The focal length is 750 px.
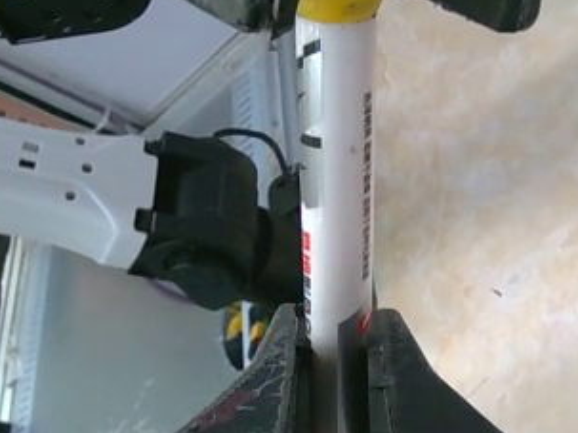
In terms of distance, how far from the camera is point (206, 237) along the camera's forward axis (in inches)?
16.95

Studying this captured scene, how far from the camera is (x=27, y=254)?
0.965m

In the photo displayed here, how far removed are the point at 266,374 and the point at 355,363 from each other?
0.044 feet

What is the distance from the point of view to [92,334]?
771 mm

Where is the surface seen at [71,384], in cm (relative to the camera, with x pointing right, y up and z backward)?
(-21.3, -16.6, -76.6)

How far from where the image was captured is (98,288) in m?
0.795

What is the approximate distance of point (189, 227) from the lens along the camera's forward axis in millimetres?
428

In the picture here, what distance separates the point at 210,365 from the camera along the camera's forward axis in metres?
0.594

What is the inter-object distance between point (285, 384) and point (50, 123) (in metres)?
0.772

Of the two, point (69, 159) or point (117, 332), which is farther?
point (117, 332)

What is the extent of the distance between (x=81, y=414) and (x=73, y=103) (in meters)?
0.312

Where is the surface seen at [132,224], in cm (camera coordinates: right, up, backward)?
(-8.4, -0.4, -41.8)

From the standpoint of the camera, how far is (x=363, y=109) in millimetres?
97

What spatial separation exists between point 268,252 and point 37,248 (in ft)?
1.825

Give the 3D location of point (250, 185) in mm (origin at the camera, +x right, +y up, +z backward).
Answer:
(-23, 19, -474)

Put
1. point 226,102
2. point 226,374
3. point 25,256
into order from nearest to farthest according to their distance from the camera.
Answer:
point 226,374, point 226,102, point 25,256

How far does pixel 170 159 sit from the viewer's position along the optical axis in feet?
1.447

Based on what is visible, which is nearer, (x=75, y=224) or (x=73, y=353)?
(x=75, y=224)

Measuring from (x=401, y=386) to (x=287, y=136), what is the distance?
1.753ft

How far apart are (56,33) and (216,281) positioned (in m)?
0.214

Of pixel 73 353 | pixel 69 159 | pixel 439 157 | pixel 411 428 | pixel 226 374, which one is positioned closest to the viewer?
pixel 411 428

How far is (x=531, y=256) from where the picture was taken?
1.323ft

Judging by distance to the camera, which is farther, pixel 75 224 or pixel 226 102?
pixel 226 102
